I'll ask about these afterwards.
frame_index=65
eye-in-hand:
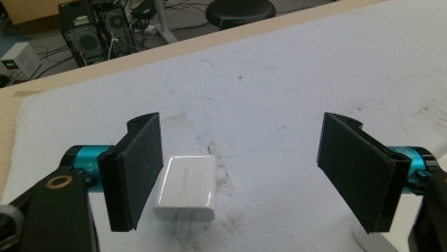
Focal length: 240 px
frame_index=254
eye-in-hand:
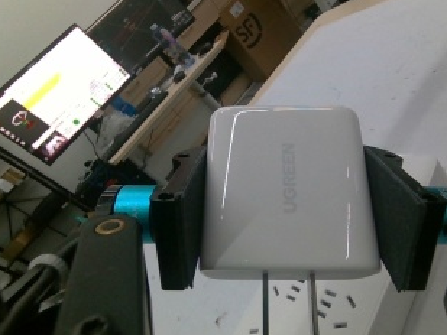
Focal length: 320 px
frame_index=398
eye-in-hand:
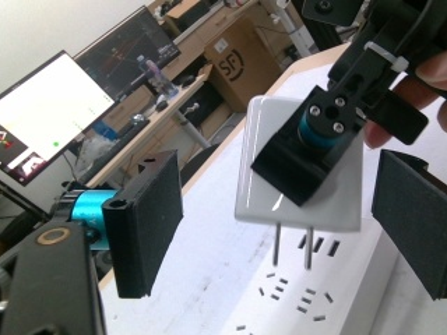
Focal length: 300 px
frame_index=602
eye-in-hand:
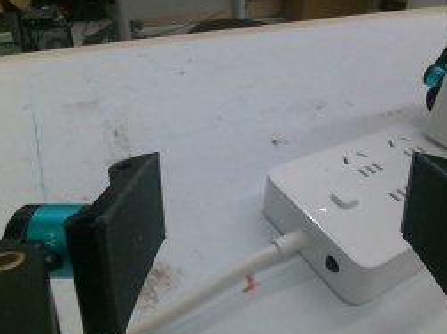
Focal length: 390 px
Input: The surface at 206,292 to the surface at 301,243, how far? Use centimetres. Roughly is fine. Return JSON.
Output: {"value_cm": 6}
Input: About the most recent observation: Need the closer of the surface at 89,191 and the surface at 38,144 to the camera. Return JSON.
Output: {"value": "surface at 89,191"}
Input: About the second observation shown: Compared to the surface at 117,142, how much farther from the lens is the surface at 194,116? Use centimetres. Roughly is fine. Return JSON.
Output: {"value_cm": 54}
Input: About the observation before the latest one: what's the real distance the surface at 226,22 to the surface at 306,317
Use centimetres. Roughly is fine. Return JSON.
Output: {"value_cm": 301}
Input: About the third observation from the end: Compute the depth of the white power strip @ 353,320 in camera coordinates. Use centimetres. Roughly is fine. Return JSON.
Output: {"value_cm": 16}
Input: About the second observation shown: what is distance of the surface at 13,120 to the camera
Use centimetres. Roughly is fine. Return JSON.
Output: {"value_cm": 154}
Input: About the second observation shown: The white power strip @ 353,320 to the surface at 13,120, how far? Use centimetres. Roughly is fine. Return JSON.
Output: {"value_cm": 175}
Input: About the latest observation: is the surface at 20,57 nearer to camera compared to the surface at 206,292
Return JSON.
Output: {"value": false}
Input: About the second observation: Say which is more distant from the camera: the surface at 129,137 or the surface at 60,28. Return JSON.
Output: {"value": "surface at 60,28"}
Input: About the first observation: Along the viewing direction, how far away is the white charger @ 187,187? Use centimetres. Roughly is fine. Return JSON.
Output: {"value_cm": 19}
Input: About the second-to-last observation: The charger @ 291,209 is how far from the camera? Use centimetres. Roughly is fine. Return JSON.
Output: {"value_cm": 11}
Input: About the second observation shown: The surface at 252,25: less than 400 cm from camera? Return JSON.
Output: {"value": true}
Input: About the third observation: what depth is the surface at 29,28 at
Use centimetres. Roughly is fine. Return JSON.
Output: {"value_cm": 247}
